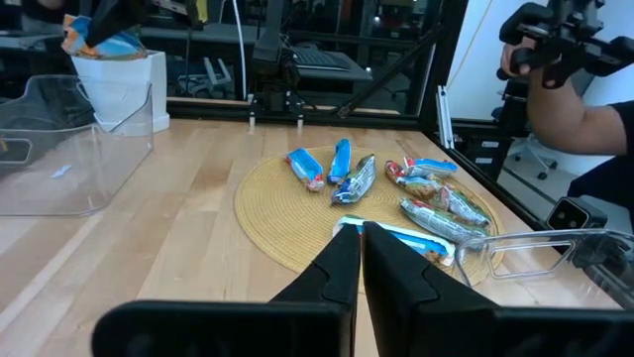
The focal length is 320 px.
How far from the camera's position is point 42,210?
0.37m

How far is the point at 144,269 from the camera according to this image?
31.0 centimetres

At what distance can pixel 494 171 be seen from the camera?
33.87 inches

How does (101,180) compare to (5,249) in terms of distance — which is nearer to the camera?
(5,249)

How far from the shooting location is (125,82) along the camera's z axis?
0.56 m

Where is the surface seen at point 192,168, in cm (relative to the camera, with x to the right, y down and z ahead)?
(-20.4, -2.2, 51.2)

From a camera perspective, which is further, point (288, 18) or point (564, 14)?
point (288, 18)

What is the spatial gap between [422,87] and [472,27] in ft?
0.51

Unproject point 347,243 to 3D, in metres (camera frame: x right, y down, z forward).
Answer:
(0.007, 0.017, 0.087)

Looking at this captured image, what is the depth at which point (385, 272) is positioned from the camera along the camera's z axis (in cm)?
7.4

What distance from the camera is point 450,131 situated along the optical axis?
27.68 inches

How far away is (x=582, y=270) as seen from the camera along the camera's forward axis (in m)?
0.37

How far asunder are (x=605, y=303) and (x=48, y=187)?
0.61 meters

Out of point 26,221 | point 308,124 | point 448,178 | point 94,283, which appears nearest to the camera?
point 94,283

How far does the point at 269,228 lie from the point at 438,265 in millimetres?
193

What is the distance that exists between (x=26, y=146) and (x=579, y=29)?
623 mm

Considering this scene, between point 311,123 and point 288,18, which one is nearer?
point 288,18

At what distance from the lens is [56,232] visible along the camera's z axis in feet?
1.14

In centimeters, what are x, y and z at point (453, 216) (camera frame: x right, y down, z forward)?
(16.6, 4.4, 40.0)

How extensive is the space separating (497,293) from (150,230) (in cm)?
37.9

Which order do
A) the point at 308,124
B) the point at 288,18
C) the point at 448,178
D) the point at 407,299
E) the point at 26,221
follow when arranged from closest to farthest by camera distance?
1. the point at 407,299
2. the point at 26,221
3. the point at 448,178
4. the point at 288,18
5. the point at 308,124

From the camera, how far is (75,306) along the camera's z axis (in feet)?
0.87

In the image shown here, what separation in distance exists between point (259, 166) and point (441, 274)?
48.3 cm
